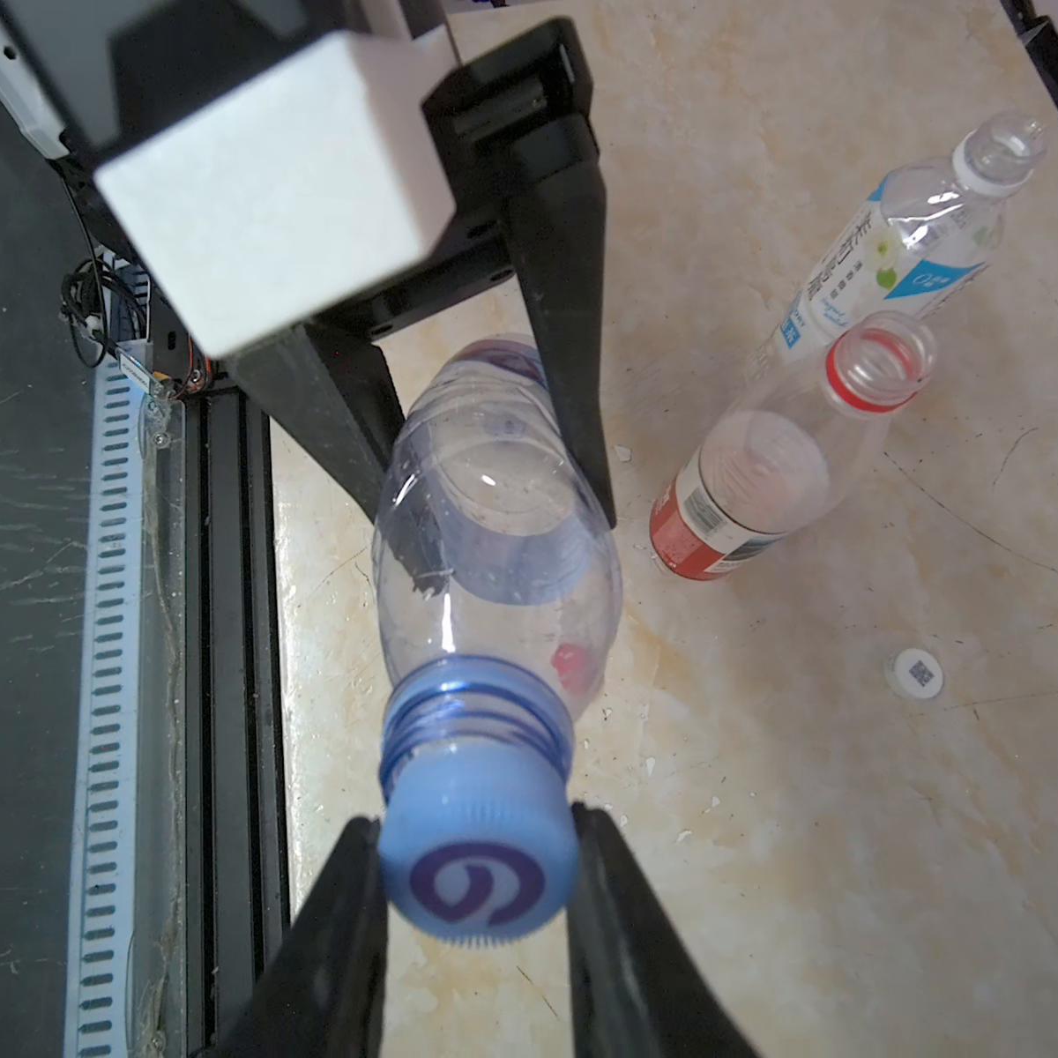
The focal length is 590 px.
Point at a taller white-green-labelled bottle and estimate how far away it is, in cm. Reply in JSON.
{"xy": [919, 240], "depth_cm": 27.9}
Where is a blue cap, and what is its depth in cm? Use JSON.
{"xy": [478, 846], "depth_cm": 7.8}
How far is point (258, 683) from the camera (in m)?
0.40
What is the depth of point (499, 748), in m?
0.09
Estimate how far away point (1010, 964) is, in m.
0.34
